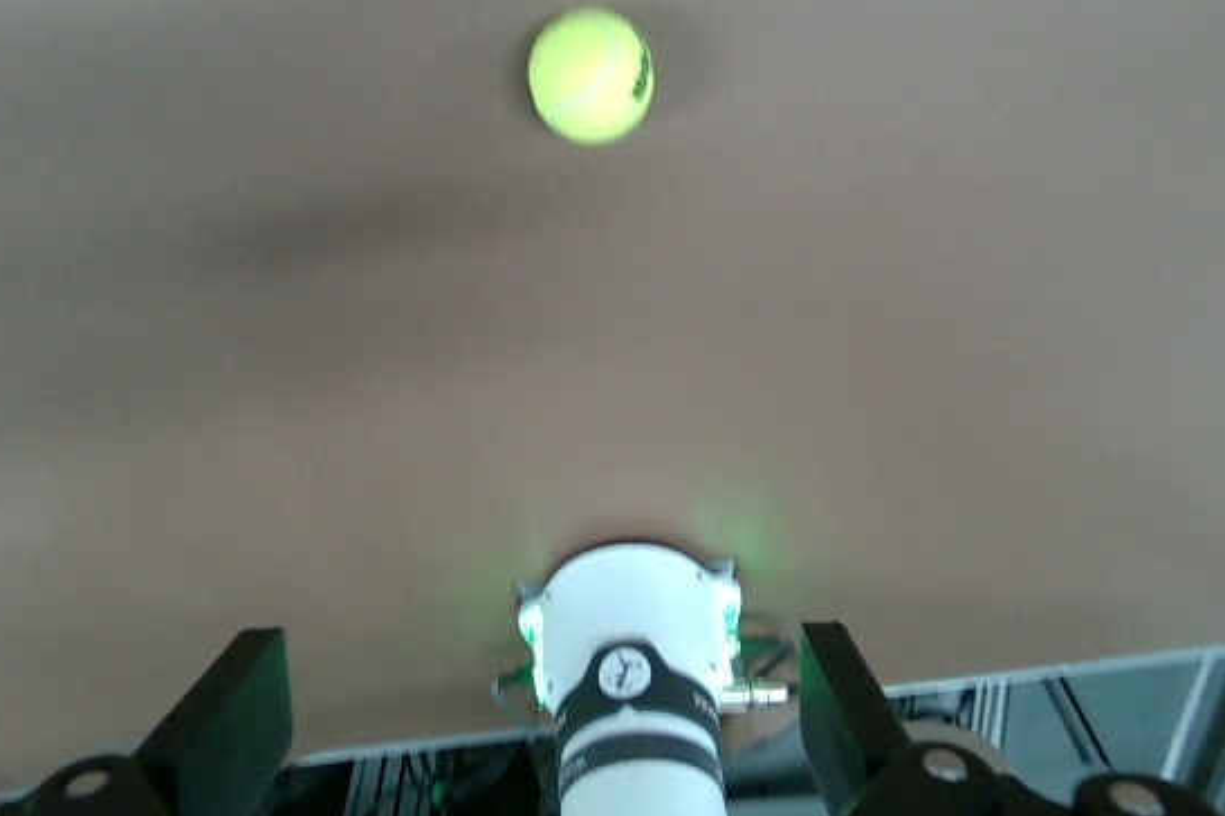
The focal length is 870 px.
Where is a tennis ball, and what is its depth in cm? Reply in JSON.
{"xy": [588, 66], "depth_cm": 44.3}
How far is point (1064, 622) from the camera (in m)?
0.776
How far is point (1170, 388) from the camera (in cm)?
63.5
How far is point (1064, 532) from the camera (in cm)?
71.2
